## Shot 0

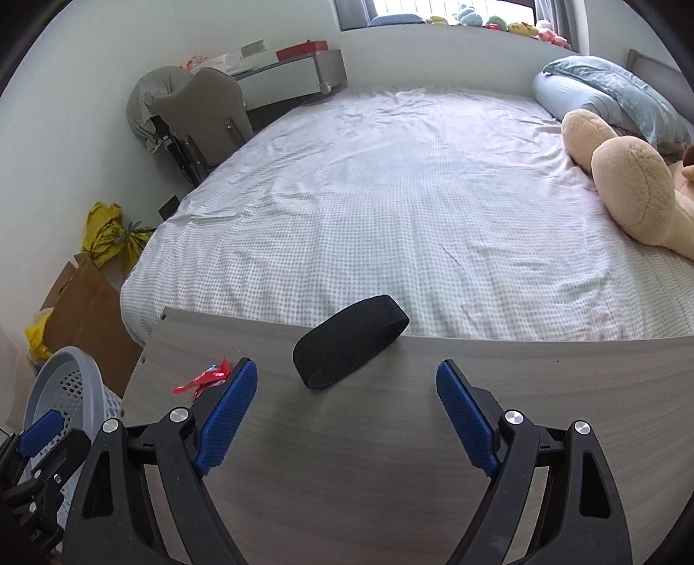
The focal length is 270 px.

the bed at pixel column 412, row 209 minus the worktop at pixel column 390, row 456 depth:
26.3 centimetres
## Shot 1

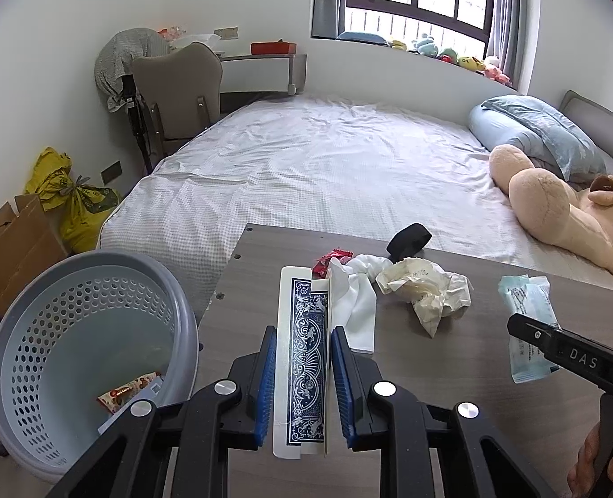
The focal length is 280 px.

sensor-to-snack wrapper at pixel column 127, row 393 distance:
33.1 centimetres
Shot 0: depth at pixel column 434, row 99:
84.1 centimetres
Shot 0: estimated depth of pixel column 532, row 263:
28.8 centimetres
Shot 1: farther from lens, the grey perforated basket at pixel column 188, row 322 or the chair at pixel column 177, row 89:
the chair
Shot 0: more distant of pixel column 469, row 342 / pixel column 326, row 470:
pixel column 469, row 342
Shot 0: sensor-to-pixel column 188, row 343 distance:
19.2 centimetres
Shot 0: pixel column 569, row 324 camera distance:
22.6 centimetres
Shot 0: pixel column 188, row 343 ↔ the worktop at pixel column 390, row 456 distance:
17.8 centimetres
